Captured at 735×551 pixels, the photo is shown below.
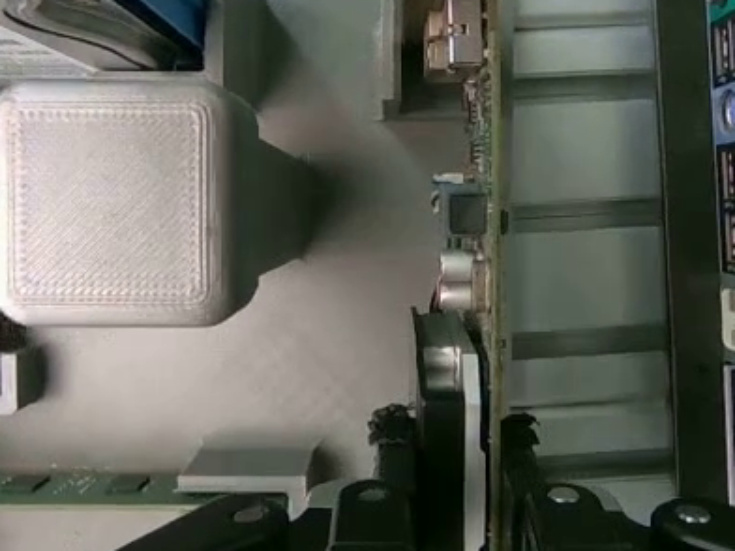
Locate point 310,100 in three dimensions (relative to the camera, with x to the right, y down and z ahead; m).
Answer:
(-0.017, -0.054, 0.224)

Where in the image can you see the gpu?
(475, 231)

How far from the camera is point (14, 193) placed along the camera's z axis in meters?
0.087

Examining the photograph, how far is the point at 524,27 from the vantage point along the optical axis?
0.734ft

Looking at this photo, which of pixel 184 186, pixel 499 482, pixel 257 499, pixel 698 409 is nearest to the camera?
pixel 184 186

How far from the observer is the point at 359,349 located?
230 mm

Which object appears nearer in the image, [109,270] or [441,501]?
[109,270]

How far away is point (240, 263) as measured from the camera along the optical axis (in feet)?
0.299

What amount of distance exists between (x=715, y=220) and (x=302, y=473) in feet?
0.452

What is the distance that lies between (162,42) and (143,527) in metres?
0.147

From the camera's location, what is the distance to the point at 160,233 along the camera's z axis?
8.5 centimetres

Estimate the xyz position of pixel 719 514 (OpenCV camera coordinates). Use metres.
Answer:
(0.048, 0.033, 0.101)

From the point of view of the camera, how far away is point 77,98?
0.085 metres

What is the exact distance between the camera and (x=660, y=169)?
210 millimetres

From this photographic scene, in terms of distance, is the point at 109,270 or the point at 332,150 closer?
the point at 109,270

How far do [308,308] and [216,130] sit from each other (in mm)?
147

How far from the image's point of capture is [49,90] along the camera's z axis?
8.6 cm

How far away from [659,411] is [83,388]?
17.8cm
